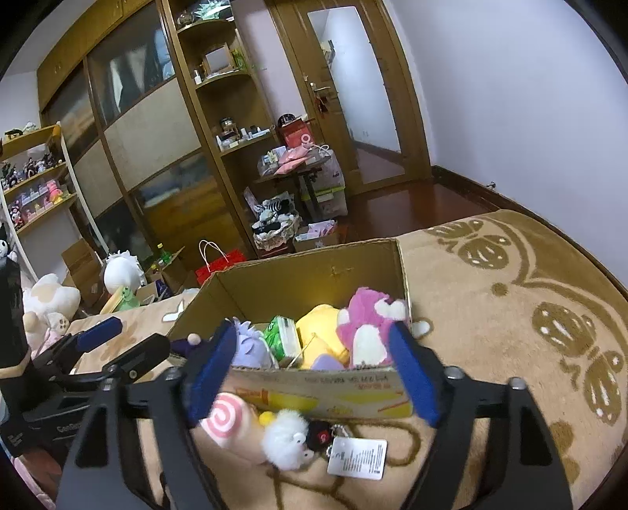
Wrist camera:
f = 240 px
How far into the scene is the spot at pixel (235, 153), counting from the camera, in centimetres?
Roughly 134.6 cm.

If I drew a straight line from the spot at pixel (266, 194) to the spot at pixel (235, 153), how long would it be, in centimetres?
Roughly 34.8 cm.

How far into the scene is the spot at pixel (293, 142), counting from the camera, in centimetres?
Roughly 155.3 cm.

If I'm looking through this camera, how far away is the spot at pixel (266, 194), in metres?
Roughly 1.550 m.

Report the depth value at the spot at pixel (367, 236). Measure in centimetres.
Roughly 140.5 cm.

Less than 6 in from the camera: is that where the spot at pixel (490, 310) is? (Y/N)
N.

